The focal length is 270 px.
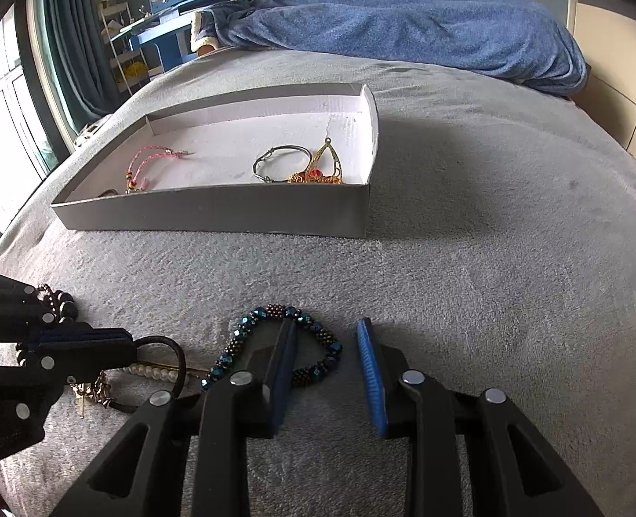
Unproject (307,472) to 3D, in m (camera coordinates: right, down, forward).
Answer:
(-0.005, 0.081, 0.079)

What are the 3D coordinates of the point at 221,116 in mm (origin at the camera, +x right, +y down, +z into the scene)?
(-117, -171, 279)

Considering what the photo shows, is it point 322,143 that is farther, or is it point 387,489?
point 322,143

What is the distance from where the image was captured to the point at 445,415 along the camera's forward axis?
0.189ft

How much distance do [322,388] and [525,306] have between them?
115 mm

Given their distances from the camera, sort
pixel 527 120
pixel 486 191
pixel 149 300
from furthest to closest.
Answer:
pixel 527 120
pixel 486 191
pixel 149 300

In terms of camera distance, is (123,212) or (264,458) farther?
(123,212)

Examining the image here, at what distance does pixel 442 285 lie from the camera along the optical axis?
5.06 inches

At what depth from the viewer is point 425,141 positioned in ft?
0.751

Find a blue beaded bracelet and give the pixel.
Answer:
(257, 320)

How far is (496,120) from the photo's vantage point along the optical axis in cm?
28.4

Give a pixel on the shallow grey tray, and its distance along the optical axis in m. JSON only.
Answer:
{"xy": [222, 213], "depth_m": 0.148}

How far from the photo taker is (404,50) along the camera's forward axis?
23.88 inches

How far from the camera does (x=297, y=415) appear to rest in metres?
0.094

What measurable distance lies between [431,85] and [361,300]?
444 mm

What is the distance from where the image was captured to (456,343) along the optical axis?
10.8 centimetres

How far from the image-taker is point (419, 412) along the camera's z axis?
61 mm

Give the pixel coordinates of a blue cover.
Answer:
[415,30]

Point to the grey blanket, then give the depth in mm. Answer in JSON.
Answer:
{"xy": [481, 282], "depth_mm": 127}

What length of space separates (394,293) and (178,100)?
1.763 ft

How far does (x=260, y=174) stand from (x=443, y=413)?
0.192 m
